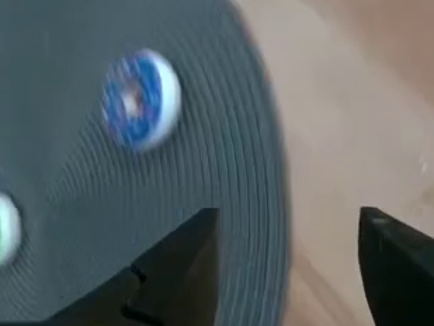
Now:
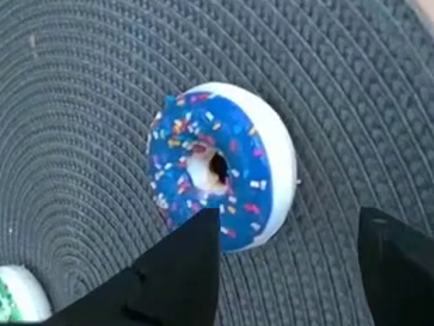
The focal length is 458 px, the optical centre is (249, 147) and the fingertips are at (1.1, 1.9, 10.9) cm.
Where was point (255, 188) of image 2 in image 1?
[153, 104]
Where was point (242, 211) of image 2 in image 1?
[145, 119]
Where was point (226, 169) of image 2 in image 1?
[142, 98]
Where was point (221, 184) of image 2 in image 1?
[138, 109]
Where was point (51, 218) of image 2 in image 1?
[33, 156]
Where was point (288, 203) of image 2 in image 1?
[174, 116]
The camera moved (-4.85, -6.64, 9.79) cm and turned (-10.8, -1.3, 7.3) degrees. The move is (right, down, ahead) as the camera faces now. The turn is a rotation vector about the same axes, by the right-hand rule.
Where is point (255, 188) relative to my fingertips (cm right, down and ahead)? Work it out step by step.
Match in image 1: (153, 104)
Lens distortion: small
Corrected for the turn = (153, 104) rotated by (10.8, 1.3, -7.3) degrees = (150, 27)
Disparity in y = 27 - 188 = -161 px
Pixels from centre = 27 - 147 = -120 px
Depth = (focal length * move down - pixels from centre * move ahead) / disparity = (458 * (-6.64) - (-120) * 9.79) / (-161) = (-3041.12 - (-1174.8)) / (-161) = -1866.32 / (-161) = 11.6 cm
Right of the camera = (x - centre x) * depth / focal length = (255 - 249) * 11.6 / 458 = 0.2 cm
Down from the camera = (y - centre y) * depth / focal length = (188 - 147) * 11.6 / 458 = 1.0 cm
Offset = (right, down, depth) - fingertips = (0.2, 1.0, 11.6) - (1.1, 1.9, 10.9) = (-0.9, -0.9, 0.7) cm
Would the fingertips close on that exact spot? maybe
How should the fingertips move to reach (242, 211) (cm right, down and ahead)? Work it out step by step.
Match in image 1: (145, 119)
Lens distortion: small
Corrected for the turn = (145, 119) rotated by (10.8, 1.3, -7.3) degrees = (145, 44)
Disparity in y = 44 - 211 = -167 px
Pixels from centre = 44 - 147 = -103 px
Depth = (focal length * move down - pixels from centre * move ahead) / disparity = (458 * (-6.64) - (-103) * 9.79) / (-167) = (-3041.12 - (-1008.37)) / (-167) = -2032.75 / (-167) = 12.2 cm
Right of the camera = (x - centre x) * depth / focal length = (242 - 249) * 12.2 / 458 = -0.2 cm
Down from the camera = (y - centre y) * depth / focal length = (211 - 147) * 12.2 / 458 = 1.7 cm
Offset = (right, down, depth) - fingertips = (-0.2, 1.7, 12.2) - (1.1, 1.9, 10.9) = (-1.3, -0.2, 1.3) cm
Would the fingertips close on that exact spot? maybe
